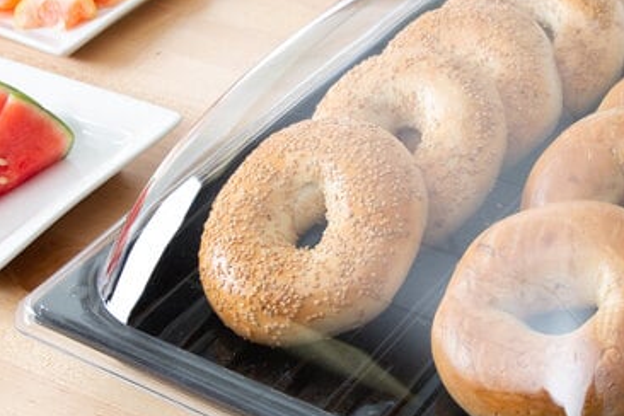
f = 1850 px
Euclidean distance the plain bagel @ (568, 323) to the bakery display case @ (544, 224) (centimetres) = 4.9
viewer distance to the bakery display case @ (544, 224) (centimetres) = 81.0
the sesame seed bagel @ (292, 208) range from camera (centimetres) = 86.2
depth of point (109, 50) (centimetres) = 110.5
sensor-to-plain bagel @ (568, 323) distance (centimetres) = 78.7
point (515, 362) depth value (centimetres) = 77.7
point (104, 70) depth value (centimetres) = 108.6
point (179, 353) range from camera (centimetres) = 82.9
